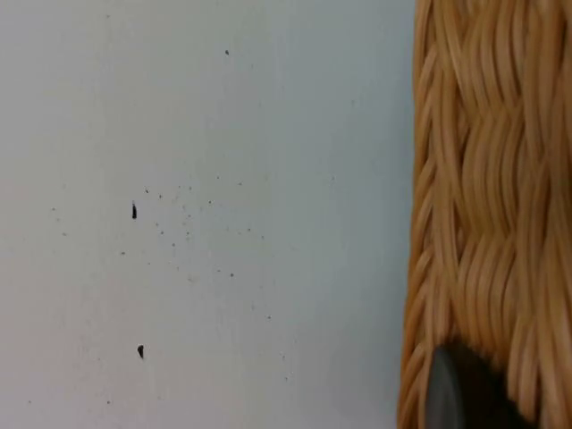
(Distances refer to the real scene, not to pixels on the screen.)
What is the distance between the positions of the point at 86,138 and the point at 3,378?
0.091 metres

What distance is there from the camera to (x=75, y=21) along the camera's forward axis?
0.202m

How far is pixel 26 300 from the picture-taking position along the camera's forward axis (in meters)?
0.198

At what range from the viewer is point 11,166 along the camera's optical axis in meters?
0.193

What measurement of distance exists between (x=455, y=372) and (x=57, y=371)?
15.9cm

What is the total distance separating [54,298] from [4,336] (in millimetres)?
20

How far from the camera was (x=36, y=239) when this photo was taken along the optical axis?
199 mm

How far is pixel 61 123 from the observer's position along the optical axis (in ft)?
0.661

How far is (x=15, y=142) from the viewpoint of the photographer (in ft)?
0.635

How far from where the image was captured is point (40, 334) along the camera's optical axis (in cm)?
20.1

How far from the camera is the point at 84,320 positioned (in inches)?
8.21

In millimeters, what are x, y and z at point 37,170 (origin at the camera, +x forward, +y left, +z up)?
(198, 90, 19)

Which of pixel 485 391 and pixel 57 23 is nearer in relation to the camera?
pixel 485 391

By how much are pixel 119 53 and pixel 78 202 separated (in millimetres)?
59

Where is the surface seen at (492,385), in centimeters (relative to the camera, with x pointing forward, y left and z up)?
(9.4, -3.4, -2.8)

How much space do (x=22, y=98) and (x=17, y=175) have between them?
27 millimetres

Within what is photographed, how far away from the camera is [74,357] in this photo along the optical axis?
0.207 m

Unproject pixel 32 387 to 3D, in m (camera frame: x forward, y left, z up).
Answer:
(0.200, 0.093, -0.059)

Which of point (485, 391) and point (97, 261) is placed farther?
point (97, 261)

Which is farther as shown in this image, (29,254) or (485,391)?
(29,254)

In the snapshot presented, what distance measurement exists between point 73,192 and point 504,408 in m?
0.169
